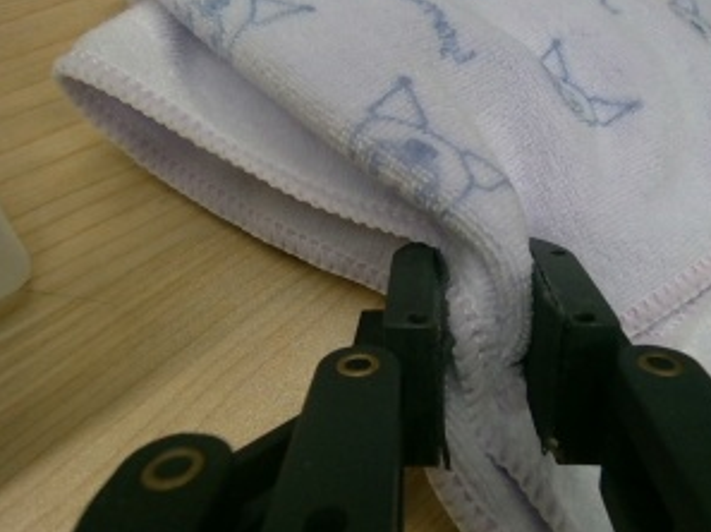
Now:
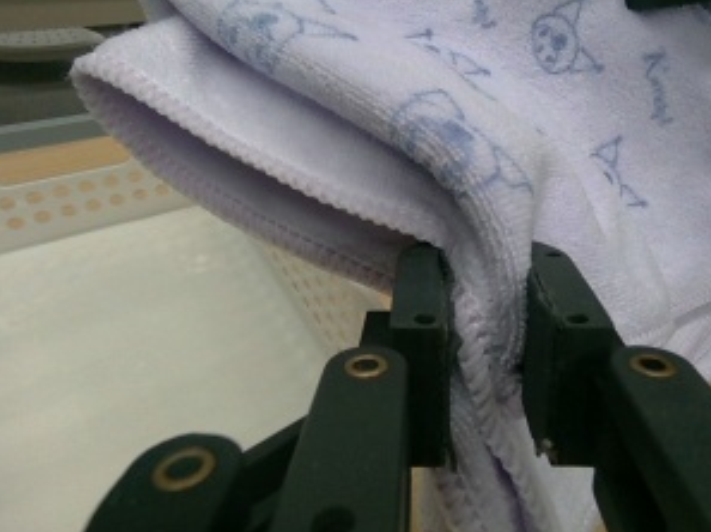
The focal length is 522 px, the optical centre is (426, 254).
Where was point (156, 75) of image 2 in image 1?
moved
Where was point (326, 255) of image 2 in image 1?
moved
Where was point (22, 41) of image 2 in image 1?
out of view
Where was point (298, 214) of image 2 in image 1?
moved
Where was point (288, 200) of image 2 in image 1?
moved
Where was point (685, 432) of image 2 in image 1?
on the gripper
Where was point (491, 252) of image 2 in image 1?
moved
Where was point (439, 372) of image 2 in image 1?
on the gripper
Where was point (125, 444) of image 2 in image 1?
out of view
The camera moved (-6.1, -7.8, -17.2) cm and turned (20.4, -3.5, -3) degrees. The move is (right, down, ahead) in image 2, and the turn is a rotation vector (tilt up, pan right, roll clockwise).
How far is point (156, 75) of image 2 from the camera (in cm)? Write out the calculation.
Same point in image 1: it moved, so can't triangulate
Depth by eye ≈ 9.4 cm
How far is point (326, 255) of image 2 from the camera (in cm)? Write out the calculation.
Same point in image 1: it moved, so can't triangulate
Depth by eye ≈ 12.0 cm
